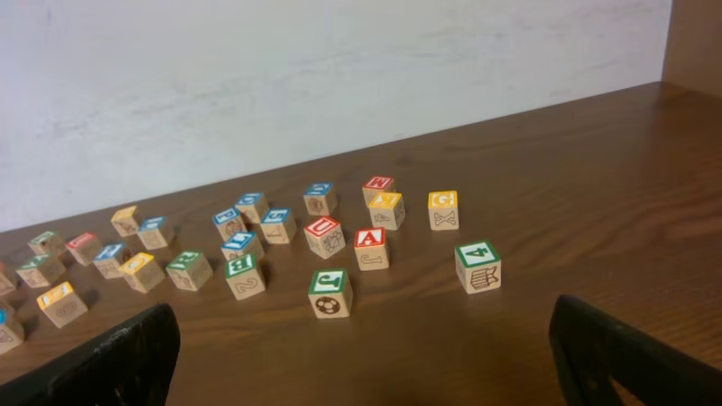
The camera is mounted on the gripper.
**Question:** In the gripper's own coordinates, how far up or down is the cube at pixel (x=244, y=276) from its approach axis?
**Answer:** Down 5.6 inches.

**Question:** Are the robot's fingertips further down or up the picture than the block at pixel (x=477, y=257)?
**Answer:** Down.

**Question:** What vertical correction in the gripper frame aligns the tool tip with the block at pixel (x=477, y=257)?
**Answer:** Down 3.9 inches.

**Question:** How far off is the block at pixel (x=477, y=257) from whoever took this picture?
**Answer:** 12.0 inches.

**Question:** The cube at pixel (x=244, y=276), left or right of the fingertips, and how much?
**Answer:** Left 4.4 inches.

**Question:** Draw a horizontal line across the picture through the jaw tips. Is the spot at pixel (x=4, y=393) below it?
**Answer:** Yes.

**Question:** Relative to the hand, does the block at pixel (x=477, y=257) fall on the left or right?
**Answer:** Right.

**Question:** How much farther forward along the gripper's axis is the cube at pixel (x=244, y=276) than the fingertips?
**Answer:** 8.6 inches.

